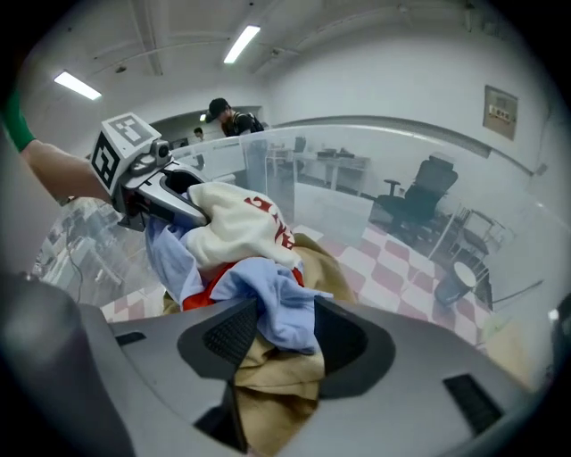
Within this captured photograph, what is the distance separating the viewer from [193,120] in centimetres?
313.4

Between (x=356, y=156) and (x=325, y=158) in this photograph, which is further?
(x=325, y=158)

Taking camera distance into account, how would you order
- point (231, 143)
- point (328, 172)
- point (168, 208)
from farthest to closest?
point (231, 143), point (328, 172), point (168, 208)

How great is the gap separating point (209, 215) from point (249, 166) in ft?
0.858

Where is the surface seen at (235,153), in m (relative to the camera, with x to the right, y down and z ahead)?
(-0.137, -0.223, 0.337)

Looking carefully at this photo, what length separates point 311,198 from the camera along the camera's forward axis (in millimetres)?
253

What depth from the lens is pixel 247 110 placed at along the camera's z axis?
3.235 meters

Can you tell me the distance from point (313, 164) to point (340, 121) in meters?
2.875

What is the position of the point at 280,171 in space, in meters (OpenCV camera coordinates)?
(-0.008, -0.133, 0.284)

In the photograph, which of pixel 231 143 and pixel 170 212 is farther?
pixel 231 143

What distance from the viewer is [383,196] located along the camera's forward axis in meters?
0.163

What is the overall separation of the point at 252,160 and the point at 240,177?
68 millimetres

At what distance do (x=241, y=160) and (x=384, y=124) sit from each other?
251.9 centimetres

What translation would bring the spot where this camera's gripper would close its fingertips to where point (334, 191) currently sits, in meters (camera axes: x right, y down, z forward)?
(0.091, -0.122, 0.109)

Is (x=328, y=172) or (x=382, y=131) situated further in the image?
(x=328, y=172)

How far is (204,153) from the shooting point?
284 millimetres

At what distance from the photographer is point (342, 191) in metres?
0.206

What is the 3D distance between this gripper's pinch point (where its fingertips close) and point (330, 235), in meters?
0.183

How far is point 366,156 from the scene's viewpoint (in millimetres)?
158

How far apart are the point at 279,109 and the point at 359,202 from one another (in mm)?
4169

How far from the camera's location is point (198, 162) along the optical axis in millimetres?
282

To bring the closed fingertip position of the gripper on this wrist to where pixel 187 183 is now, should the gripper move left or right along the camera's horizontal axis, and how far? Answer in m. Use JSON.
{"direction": "left", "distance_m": 0.148}

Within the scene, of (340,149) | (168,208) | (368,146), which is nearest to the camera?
(168,208)

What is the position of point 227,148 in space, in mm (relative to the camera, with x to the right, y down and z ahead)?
(-156, -228, 317)

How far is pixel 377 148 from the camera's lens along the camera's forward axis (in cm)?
14.2

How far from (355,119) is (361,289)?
2830 millimetres

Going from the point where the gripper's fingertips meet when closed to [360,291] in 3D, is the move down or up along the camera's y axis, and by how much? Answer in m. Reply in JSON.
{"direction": "down", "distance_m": 0.070}
